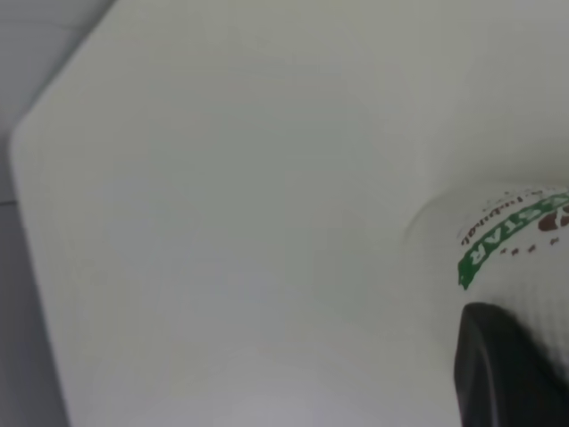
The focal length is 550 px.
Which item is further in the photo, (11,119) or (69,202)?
(11,119)

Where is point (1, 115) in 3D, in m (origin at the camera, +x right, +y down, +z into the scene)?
(-0.293, -0.101, 0.576)

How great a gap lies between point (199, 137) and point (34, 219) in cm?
29.7

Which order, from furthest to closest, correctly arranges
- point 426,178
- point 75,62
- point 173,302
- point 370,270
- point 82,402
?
1. point 82,402
2. point 75,62
3. point 173,302
4. point 370,270
5. point 426,178

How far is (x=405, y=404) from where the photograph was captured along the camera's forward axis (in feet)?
0.980

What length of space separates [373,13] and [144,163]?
9.06 inches

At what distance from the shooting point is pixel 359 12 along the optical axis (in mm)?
282

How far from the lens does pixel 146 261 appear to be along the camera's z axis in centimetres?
45.2

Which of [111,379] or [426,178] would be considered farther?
[111,379]

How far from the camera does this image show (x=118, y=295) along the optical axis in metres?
0.489

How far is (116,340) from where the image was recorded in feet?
1.648

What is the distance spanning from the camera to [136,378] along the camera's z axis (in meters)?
0.487

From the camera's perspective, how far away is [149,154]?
0.428m

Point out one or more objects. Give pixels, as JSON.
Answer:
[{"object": "cup", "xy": [517, 241]}]

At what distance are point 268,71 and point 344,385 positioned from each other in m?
0.194

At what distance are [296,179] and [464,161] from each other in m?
0.106

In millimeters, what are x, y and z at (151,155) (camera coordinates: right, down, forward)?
(-103, -45, 427)

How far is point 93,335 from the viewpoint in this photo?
1.741ft
